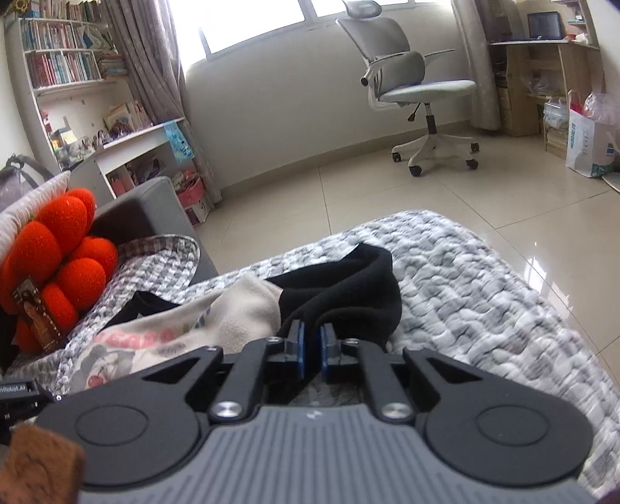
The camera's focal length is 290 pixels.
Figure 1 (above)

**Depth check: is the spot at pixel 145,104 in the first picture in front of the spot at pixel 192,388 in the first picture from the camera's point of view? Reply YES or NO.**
NO

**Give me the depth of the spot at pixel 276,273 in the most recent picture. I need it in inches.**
Looks like 13.8 inches.

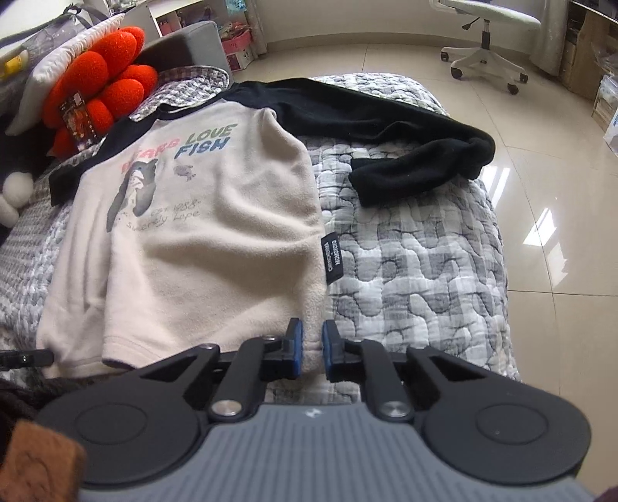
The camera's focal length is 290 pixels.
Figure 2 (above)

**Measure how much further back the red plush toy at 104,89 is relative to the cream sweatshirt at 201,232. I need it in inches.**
12.3 inches, approximately.

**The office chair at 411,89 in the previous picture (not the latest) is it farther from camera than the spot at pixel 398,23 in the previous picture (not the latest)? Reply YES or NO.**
NO

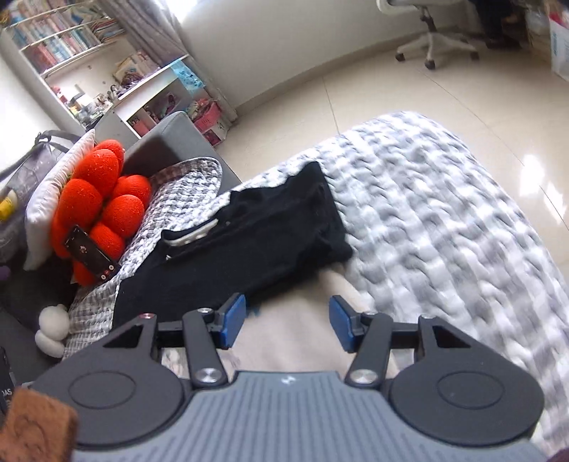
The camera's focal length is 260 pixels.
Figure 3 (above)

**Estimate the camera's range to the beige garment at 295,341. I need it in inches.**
Close to 8.3 inches.

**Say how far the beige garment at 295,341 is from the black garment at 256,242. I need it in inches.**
Estimated: 4.9 inches.

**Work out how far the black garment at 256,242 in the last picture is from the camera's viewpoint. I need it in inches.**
Looks like 11.6 inches.

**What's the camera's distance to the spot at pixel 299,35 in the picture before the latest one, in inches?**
66.8 inches or so.

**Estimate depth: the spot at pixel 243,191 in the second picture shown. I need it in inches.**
I'd estimate 9.9 inches.

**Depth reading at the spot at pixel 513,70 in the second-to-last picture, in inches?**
The depth is 42.7 inches.

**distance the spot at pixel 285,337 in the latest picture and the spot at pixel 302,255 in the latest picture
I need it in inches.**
About 2.9 inches apart.

